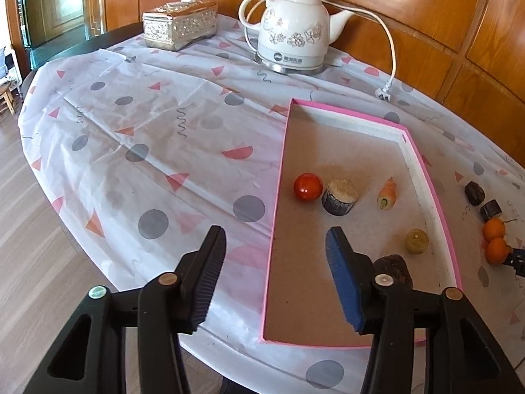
If you guide a person sharing the camera's view toward the silver tissue box seen at (x=173, y=25) by clock directions, with 12 straight ahead, is it closer to 3 o'clock or 9 o'clock?
Answer:
9 o'clock
If the arm's fingers were set just wide enough for the silver tissue box seen at (x=173, y=25), would they be too narrow for the red tomato seen at (x=308, y=186)?
Answer:
no
If I crop a thin strip at a time from the right side, which of the small carrot seen at (x=387, y=197) or the white electric kettle seen at (x=295, y=27) stays in the picture longer?
Answer:
the white electric kettle
Does nudging the small carrot seen at (x=387, y=197) toward the right edge of the picture mean closing in on the white electric kettle seen at (x=295, y=27) sideways?
Answer:
no
Which of the white electric kettle seen at (x=295, y=27) or the small carrot seen at (x=387, y=197) could the wrist camera touch with a shorter straight move?
Answer:
the small carrot
If you were moving the silver tissue box seen at (x=173, y=25) instead, would you move it right or left, as the camera sees it, to put it dead centre?
Answer:
right
